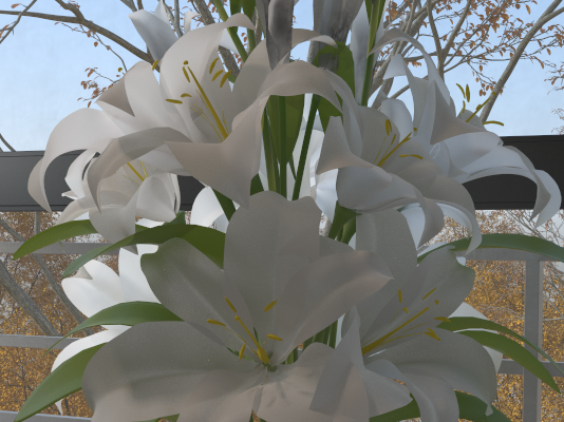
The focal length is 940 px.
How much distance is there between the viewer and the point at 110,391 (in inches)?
25.0

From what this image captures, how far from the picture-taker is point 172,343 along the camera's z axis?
65 cm

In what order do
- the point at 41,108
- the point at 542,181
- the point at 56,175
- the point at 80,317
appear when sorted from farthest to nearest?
1. the point at 80,317
2. the point at 41,108
3. the point at 56,175
4. the point at 542,181

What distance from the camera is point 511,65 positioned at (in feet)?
43.0

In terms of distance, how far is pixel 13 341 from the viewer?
19.4 ft

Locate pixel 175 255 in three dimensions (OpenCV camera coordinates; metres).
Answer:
(-0.07, 0.03, 0.67)

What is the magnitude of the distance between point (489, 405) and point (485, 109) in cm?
1274

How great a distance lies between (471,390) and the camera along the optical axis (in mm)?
690

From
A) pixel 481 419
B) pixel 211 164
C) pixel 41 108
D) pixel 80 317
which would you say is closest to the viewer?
pixel 211 164

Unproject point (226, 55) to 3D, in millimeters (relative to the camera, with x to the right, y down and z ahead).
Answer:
(-739, -2100, 12887)

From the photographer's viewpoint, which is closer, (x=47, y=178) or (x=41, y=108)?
(x=47, y=178)

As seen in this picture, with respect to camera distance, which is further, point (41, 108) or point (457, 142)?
point (41, 108)

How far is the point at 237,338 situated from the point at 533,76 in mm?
2688

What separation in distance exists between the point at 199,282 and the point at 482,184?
2.05ft

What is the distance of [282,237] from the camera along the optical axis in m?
0.67

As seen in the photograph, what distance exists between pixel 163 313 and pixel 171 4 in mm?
3172

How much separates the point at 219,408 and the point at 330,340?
21cm

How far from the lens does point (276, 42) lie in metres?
0.70

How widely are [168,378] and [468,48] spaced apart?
2818 mm

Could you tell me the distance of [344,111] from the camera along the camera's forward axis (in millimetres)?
714

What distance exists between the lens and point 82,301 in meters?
0.85

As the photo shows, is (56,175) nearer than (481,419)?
No

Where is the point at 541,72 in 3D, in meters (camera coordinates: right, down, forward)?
(0.87, -0.47, 3.12)
